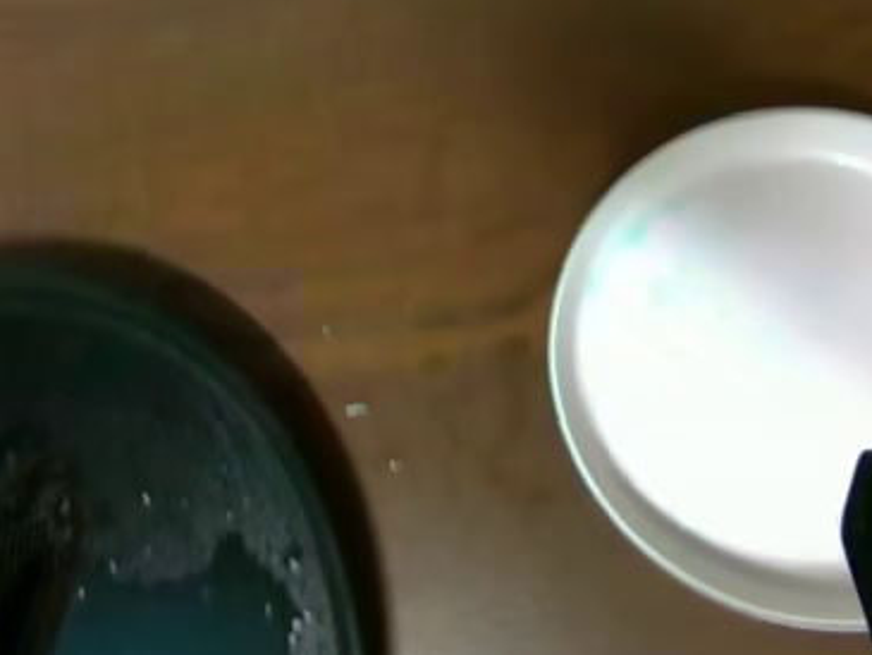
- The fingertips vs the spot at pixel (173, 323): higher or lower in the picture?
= lower
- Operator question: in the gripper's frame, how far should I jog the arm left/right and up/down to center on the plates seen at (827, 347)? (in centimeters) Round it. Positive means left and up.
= -15, -10
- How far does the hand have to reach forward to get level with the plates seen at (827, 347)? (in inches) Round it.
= 7
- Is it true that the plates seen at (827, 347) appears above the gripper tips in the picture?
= yes
